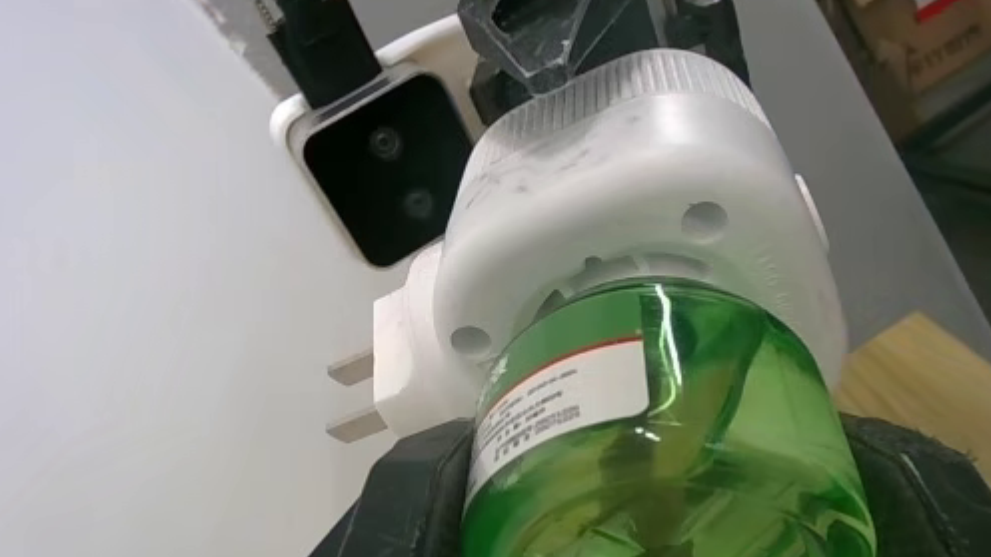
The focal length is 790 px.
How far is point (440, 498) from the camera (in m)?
0.077
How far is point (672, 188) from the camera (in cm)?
9.1
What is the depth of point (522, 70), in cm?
11.4
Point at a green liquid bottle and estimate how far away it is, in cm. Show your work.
Pixel: (668, 534)
Edges: (470, 484), (860, 484)
Span in the image = 860 - 470 = 390 px
Real span ≈ 3.7 cm
Depth = focal length · real span / span in the image = 790 · 3.7 / 390 = 7.5 cm
